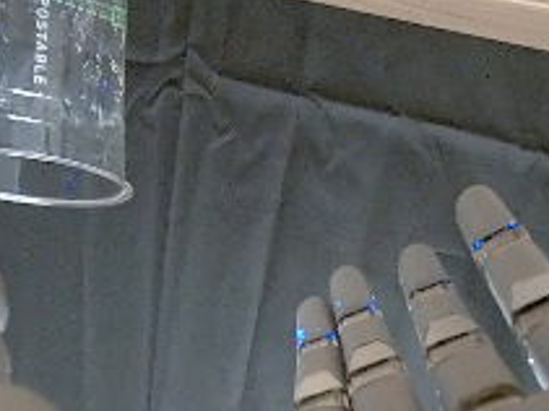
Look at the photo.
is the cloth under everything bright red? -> No, it's dark grey.
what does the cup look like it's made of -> Clear plastic
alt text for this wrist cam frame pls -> A robot hand's fingers reach over a wrinkled dark cloth with a see-through cup at the upper left.
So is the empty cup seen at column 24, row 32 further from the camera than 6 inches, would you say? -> Yes.
